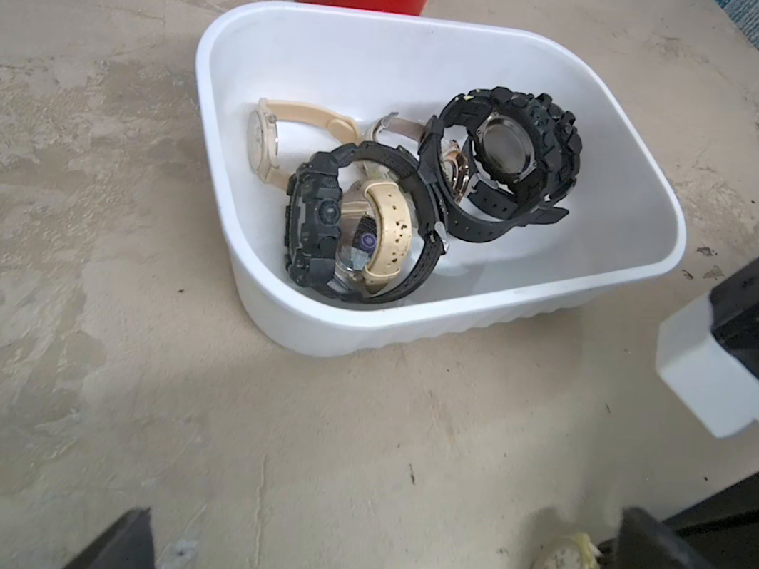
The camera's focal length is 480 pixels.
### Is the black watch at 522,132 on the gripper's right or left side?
Right, that's it.

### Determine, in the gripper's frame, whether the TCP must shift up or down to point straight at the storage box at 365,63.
To aim directly at the storage box at 365,63, the end effector must shift, in its own frame, up.

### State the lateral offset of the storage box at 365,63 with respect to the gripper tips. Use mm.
Best guess: 13 mm to the left.

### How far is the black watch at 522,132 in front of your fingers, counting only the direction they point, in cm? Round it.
That'd be 21 cm.

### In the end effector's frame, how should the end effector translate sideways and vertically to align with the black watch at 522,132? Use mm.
Move 75 mm to the right and 26 mm up.

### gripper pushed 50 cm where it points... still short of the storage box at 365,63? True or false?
false

